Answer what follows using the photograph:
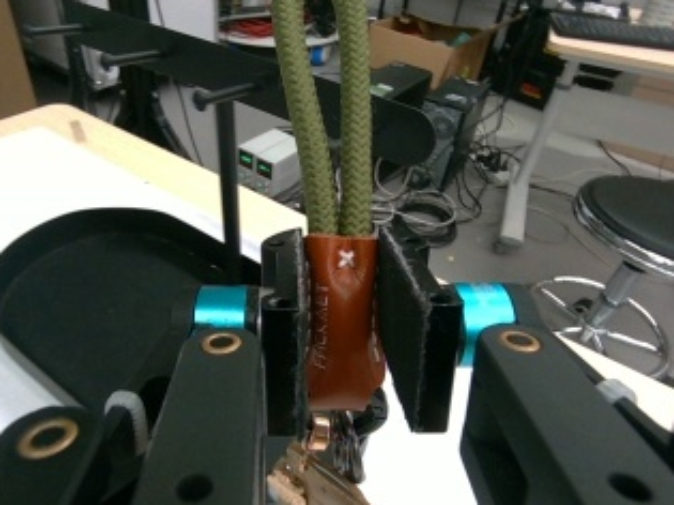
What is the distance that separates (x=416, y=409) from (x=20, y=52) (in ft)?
6.601

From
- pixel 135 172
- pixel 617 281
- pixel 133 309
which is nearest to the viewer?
pixel 133 309

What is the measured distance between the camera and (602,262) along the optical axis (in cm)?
163.2

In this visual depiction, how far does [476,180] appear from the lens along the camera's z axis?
1.945 m

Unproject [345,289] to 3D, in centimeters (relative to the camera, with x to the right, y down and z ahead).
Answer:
(0.1, 0.7, 9.3)

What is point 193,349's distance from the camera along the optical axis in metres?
0.064

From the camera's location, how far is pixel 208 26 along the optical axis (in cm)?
214.9

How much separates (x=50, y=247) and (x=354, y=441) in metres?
0.351

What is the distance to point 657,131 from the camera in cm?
155.0

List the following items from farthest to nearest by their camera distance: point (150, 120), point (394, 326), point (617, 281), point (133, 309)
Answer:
point (150, 120) → point (617, 281) → point (133, 309) → point (394, 326)

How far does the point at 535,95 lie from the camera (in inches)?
99.55

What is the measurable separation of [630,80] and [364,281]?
2.106m

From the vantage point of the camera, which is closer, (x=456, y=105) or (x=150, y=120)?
(x=150, y=120)

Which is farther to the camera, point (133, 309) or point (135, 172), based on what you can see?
point (135, 172)

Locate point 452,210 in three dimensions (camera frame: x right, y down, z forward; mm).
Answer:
(402, -147, 1684)

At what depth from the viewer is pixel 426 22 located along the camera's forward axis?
2.499 m

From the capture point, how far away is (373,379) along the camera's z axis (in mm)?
94

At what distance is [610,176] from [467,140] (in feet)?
2.631

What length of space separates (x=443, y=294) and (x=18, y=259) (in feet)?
1.197

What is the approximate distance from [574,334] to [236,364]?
127.9 centimetres

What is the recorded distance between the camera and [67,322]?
31.4 centimetres

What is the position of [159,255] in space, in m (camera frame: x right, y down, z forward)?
(-0.149, 0.003, 0.377)

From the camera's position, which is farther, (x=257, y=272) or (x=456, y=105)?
(x=456, y=105)
